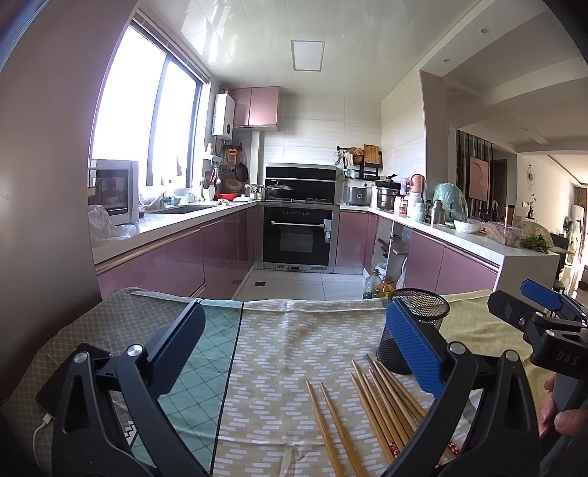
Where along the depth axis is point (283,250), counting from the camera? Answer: 2.51 m
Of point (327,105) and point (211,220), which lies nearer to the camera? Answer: point (211,220)
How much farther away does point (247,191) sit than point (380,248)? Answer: 0.64 m
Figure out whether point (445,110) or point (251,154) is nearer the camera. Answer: point (445,110)
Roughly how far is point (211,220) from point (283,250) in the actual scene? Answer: 1.35 m
